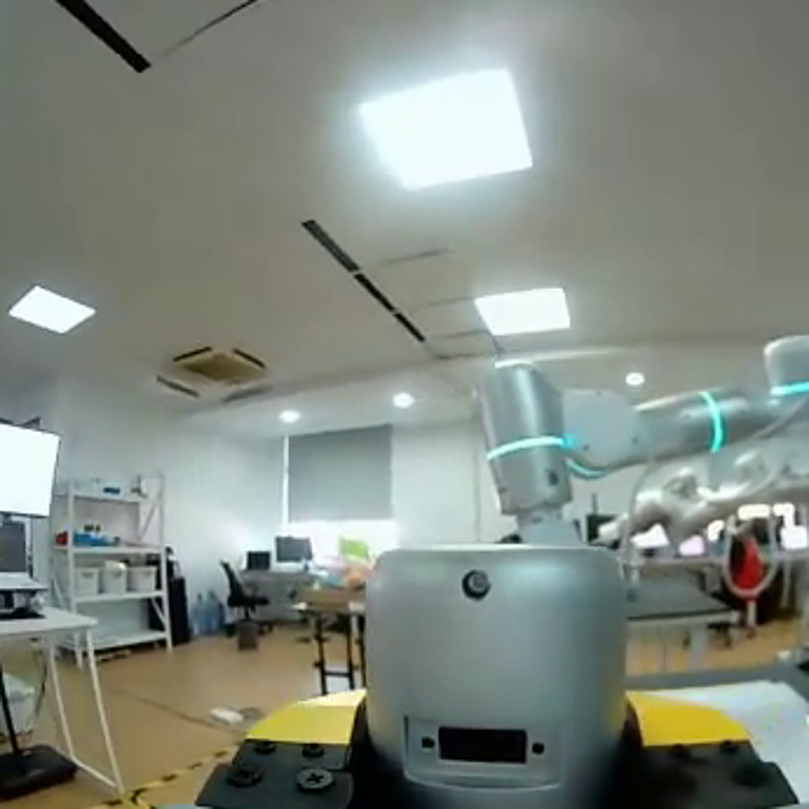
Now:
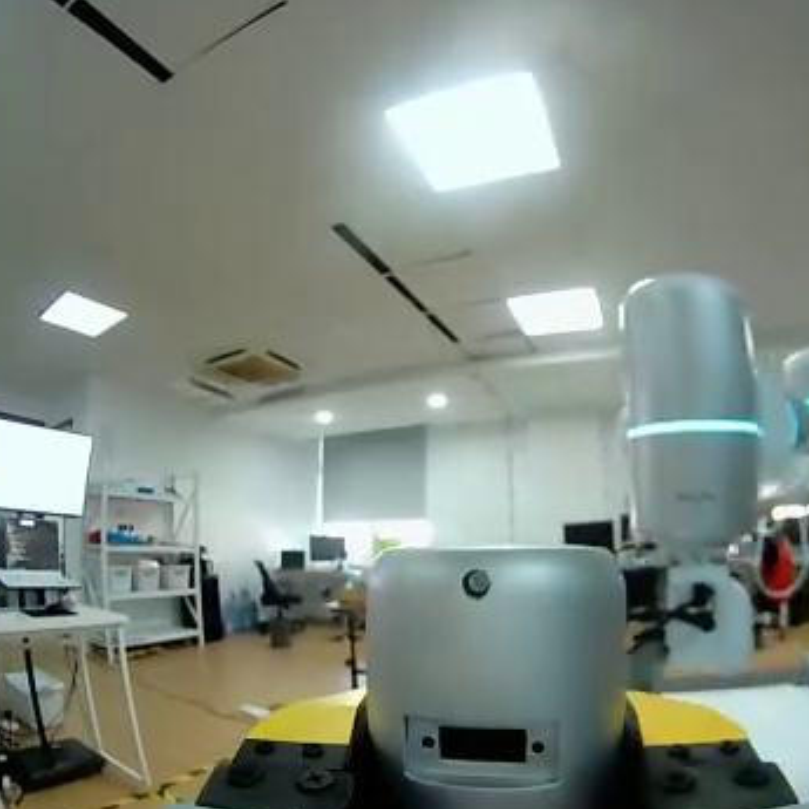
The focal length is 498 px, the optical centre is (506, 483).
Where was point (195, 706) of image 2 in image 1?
[165, 711]
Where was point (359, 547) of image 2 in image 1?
[326, 548]
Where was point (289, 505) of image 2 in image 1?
[254, 505]
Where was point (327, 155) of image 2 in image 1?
[299, 151]
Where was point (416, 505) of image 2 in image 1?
[381, 505]
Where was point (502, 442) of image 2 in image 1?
[468, 442]
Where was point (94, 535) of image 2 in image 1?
[61, 536]
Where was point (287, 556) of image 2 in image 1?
[253, 557]
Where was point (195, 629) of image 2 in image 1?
[163, 631]
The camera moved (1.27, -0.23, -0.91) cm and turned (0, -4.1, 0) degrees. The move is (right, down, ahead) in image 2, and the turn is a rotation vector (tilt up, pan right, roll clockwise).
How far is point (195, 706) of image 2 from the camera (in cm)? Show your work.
Same point in image 1: (165, 711)
Lens distortion: too large to triangulate
Estimated depth: about 237.6 cm
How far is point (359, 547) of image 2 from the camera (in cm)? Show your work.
Same point in image 1: (326, 548)
Lens distortion: too large to triangulate
Estimated depth: about 549.6 cm
